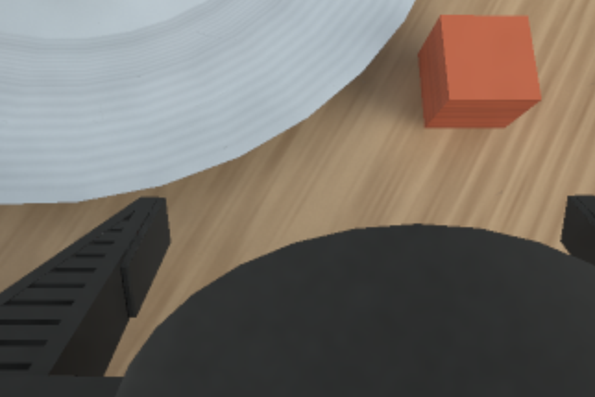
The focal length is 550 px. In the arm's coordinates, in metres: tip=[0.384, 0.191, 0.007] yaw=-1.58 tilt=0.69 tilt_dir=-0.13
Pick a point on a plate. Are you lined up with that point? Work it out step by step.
Plate: pixel (97, 43)
Going straight down, the gripper lands at: (347, 235)
Error right in the image ≈ -0.079 m
Error up in the image ≈ 0.059 m
Image right, in the arm's axes = (cos(yaw), sin(yaw)) = (cos(-1.58), sin(-1.58)) = (-0.009, -1.000)
Image up, in the arm's axes = (-sin(yaw), cos(yaw)) = (1.000, -0.009)
Move = error right × image right + error up × image up = -0.079 × (-0.009, -1.000) + 0.059 × (1.000, -0.009) = (0.060, 0.078) m
Goal = tip + move = (0.384, 0.191) + (0.060, 0.078) = (0.444, 0.269) m
Distance to move = √(0.060² + 0.078²) = 0.098 m
Lined up (within 0.02 m)? 0.098 ≥ 0.02, so no
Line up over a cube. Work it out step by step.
Cube: pixel (477, 72)
Going straight down, the gripper lands at: (347, 235)
Error right in the image ≈ 0.036 m
Error up in the image ≈ 0.042 m
Image right, in the arm's axes = (cos(yaw), sin(yaw)) = (cos(-1.58), sin(-1.58)) = (-0.009, -1.000)
Image up, in the arm's axes = (-sin(yaw), cos(yaw)) = (1.000, -0.009)
Move = error right × image right + error up × image up = 0.036 × (-0.009, -1.000) + 0.042 × (1.000, -0.009) = (0.042, -0.036) m
Goal = tip + move = (0.384, 0.191) + (0.042, -0.036) = (0.426, 0.155) m
Distance to move = √(0.042² + (-0.036)²) = 0.055 m
Lined up already (within 0.02 m)? 0.055 ≥ 0.02, so no
